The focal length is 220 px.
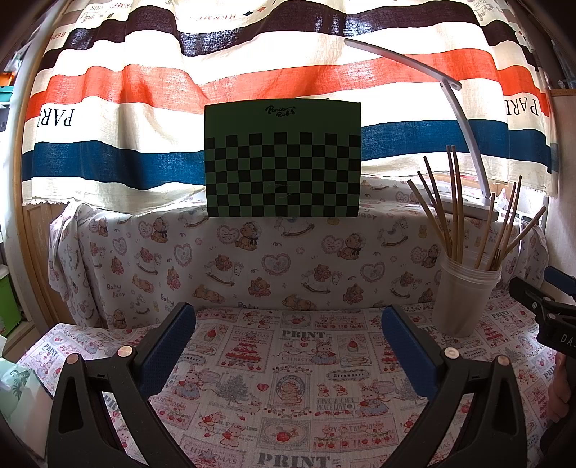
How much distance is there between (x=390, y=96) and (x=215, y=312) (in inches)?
18.10

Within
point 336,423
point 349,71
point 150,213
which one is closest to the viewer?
point 336,423

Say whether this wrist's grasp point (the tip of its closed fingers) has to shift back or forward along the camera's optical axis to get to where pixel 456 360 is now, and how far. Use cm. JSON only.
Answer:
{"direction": "back", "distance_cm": 7.9}

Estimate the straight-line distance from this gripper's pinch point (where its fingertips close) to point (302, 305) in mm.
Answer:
182

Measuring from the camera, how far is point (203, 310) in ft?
0.970

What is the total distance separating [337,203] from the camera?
0.235 m

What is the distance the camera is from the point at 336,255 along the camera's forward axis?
27.9 cm

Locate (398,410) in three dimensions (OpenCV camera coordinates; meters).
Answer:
(0.101, 0.153, 0.136)

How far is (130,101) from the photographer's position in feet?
0.682

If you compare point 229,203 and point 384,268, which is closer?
point 229,203

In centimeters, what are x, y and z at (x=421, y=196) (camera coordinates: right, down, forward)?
(18.3, -5.9, 25.7)

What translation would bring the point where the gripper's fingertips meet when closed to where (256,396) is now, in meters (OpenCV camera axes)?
(-0.027, 0.109, 0.035)

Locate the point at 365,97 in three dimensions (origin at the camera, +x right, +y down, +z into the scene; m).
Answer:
(0.142, -0.256, 0.316)

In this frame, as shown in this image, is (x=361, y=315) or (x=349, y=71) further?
(x=349, y=71)

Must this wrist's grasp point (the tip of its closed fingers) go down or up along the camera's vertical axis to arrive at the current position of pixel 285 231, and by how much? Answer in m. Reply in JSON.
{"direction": "up", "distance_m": 0.046}

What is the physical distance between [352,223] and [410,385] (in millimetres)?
199

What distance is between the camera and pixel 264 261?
280 mm

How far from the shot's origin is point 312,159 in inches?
8.61

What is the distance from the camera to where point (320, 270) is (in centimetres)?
28.5

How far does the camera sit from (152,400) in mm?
140

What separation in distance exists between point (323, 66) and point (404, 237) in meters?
0.322

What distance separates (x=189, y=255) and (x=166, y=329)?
0.212m

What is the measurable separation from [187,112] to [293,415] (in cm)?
37.7

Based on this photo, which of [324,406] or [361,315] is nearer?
[324,406]

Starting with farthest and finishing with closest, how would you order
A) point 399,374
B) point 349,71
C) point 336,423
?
1. point 349,71
2. point 399,374
3. point 336,423

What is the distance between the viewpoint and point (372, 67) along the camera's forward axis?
0.294 metres

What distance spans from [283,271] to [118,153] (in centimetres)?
30.9
